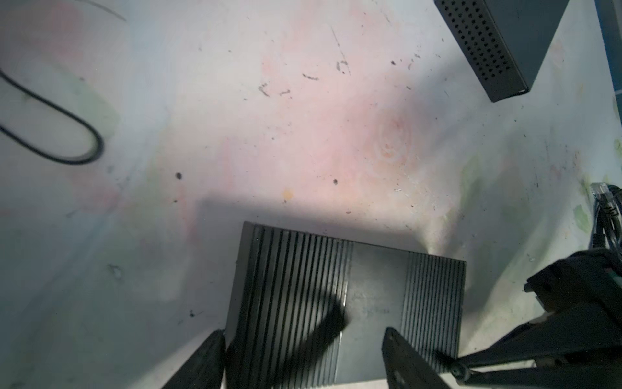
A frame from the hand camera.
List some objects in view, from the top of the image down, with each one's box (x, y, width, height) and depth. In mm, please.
- black perforated metal box: [435, 0, 133, 102]; 168 mm
- black cable: [0, 68, 104, 97]; 92 mm
- black ridged metal box: [226, 222, 240, 167]; 97 mm

